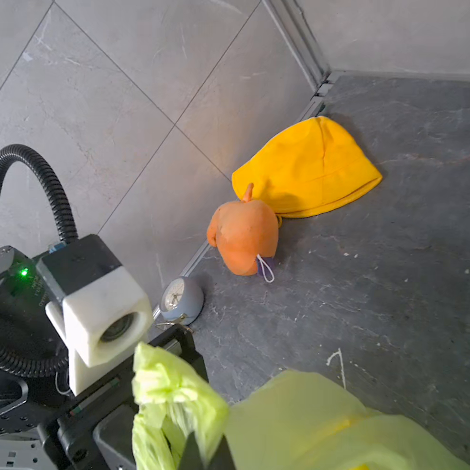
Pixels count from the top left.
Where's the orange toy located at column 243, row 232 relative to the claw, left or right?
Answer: right
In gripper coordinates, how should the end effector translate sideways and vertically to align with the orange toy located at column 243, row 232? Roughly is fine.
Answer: 2 inches to the right / 4 inches down
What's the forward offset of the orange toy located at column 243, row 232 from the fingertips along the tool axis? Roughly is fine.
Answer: about 16 inches
